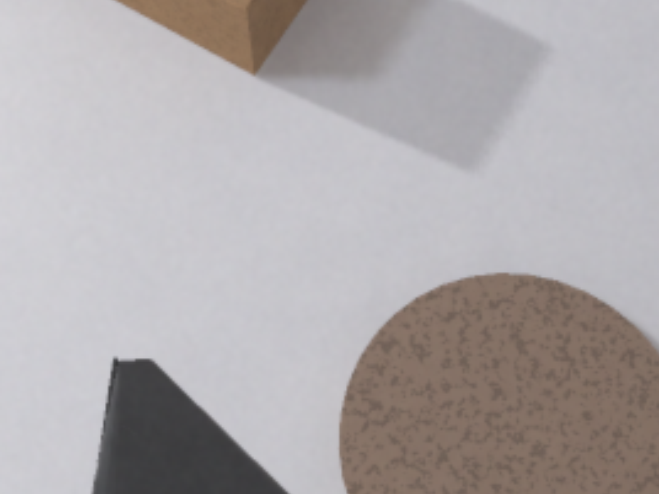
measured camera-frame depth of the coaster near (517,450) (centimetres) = 30.5
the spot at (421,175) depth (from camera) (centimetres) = 33.6
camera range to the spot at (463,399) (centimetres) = 30.9
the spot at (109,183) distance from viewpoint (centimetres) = 33.5
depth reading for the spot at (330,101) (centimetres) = 34.4
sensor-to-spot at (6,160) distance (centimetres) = 33.7
